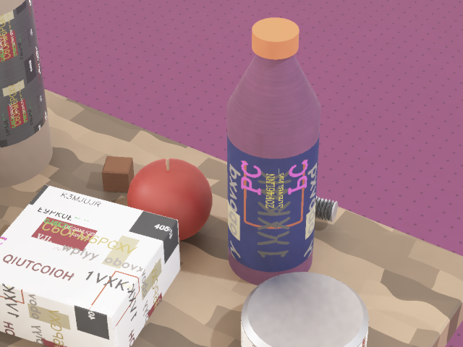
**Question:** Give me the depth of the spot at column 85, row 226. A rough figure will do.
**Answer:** 755 millimetres

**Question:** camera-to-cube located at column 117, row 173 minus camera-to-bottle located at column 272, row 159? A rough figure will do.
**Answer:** 146 millimetres

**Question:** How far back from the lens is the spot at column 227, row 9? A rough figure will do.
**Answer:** 2977 millimetres

